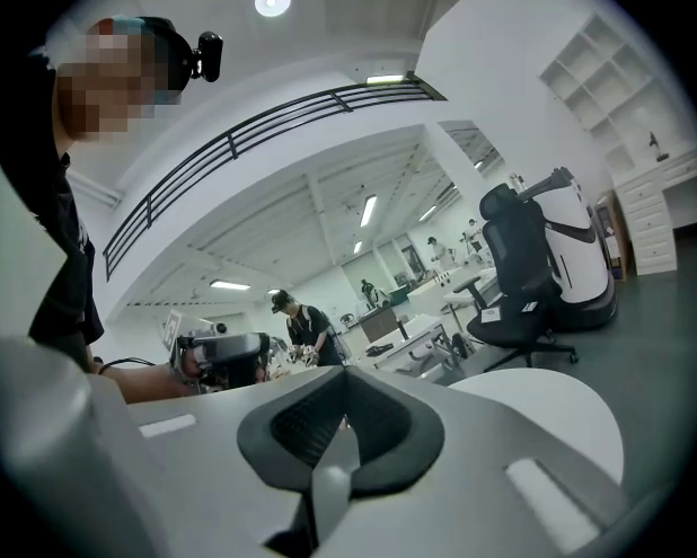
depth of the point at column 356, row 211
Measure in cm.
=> About 365.0 centimetres
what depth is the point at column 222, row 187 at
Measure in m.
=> About 1.345 metres
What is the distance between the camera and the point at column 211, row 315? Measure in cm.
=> About 384.6 centimetres
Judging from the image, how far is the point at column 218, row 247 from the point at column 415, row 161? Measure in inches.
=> About 140.0 inches
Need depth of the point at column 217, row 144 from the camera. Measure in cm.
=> About 157.9 centimetres
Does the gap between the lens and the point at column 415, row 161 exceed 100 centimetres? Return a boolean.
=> True
